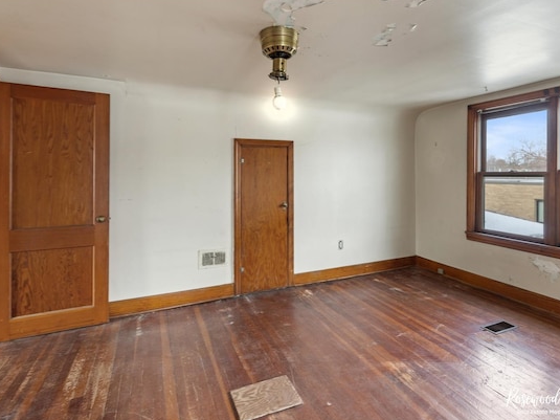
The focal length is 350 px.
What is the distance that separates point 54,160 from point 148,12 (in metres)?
1.65

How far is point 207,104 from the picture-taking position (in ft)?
12.2

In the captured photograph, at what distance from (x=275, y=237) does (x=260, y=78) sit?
70.7 inches

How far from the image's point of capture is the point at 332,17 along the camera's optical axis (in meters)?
2.08

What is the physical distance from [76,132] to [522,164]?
4.43m

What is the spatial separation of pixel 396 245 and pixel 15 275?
439 cm

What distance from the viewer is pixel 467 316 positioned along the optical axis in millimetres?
3280

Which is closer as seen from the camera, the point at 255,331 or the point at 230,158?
the point at 255,331

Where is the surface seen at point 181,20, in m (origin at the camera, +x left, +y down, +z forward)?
(0.60, -1.15, 2.13)

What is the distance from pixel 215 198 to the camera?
12.5 ft

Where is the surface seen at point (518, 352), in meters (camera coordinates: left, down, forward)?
(-1.85, 1.10, 2.64)

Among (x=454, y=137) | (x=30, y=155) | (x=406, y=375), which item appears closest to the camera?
(x=406, y=375)

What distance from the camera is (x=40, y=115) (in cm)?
294

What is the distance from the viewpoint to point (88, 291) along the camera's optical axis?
10.3 feet

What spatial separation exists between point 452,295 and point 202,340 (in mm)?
2754

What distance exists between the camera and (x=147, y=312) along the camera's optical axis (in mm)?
3489

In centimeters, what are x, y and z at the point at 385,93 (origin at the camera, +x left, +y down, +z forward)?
(-117, -128, 381)

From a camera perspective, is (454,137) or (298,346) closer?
(298,346)

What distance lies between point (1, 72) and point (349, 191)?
12.3 ft

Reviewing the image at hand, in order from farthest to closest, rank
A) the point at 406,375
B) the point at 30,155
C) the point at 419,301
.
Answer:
the point at 419,301, the point at 30,155, the point at 406,375

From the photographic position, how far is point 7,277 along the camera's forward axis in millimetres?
2874

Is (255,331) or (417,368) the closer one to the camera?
(417,368)

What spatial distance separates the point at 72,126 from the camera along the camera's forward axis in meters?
3.03
